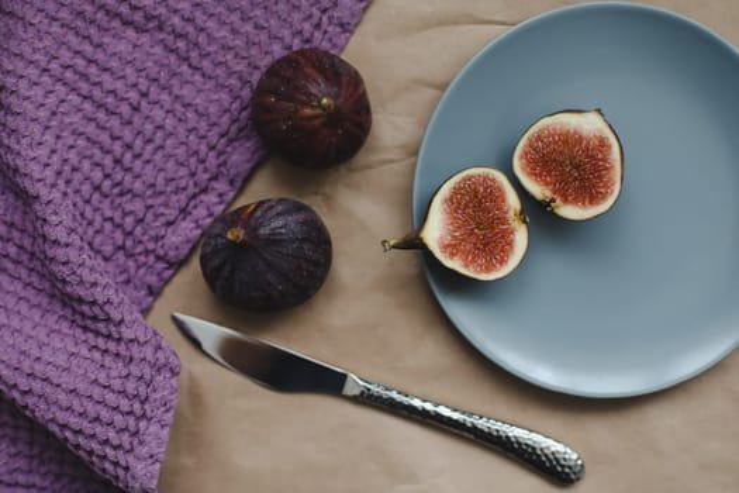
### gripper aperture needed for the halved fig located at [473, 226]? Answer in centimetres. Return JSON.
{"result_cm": 5.2}

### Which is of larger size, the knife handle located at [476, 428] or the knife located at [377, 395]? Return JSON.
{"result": "knife"}

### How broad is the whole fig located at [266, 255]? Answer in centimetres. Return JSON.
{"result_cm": 6.2}

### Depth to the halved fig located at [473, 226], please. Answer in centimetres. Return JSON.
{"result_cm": 64.0}

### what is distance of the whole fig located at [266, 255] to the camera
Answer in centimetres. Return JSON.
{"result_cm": 62.6}

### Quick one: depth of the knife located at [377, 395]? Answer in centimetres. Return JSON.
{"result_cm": 65.3}

